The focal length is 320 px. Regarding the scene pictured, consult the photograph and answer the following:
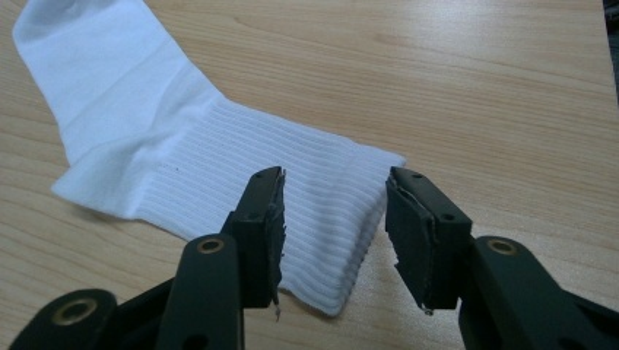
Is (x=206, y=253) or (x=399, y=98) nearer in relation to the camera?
(x=206, y=253)

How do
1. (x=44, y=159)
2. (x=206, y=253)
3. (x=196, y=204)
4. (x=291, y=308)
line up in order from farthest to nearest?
(x=44, y=159)
(x=196, y=204)
(x=291, y=308)
(x=206, y=253)

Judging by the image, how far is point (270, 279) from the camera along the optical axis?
0.072m

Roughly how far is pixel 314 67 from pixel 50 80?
164mm

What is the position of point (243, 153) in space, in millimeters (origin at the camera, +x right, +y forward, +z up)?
(-33, 157, 10)

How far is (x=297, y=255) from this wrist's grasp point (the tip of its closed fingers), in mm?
35

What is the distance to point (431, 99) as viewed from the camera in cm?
16.0

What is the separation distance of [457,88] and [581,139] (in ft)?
0.192

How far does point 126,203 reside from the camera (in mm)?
151

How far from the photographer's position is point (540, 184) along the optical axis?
0.135 meters

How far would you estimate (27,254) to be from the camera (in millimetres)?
145

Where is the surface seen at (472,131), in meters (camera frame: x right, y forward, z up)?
(0.077, 0.150, 0.020)

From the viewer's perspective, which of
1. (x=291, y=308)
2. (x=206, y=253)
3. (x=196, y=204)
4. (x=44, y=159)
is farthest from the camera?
(x=44, y=159)

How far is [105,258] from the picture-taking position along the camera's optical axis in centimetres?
14.1

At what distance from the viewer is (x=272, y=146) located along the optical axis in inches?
6.20

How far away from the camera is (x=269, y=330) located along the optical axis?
4.77 inches

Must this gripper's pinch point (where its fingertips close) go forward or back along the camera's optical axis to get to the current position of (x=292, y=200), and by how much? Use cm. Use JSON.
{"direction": "forward", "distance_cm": 3.1}

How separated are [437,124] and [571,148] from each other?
58 mm

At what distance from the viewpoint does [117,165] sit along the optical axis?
154 mm

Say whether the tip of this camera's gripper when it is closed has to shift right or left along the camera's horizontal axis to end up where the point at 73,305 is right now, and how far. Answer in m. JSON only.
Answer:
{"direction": "left", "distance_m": 0.048}

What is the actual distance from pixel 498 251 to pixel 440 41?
146 mm

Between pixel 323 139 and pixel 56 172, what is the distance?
0.459 feet

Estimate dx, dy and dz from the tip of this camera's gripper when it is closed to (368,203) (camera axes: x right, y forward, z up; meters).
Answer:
(0.017, 0.023, -0.006)

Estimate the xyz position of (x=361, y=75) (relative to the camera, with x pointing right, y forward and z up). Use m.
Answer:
(0.028, 0.172, 0.054)

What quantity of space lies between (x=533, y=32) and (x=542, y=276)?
168mm

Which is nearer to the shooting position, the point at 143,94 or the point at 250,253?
the point at 250,253

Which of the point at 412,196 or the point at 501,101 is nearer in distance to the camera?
the point at 412,196
